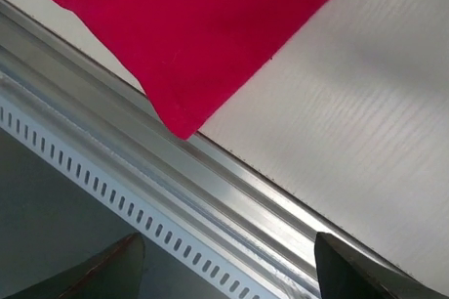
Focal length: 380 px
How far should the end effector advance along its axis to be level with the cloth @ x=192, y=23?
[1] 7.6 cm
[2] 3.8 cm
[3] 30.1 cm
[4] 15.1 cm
4
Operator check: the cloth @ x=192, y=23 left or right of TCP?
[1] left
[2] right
1
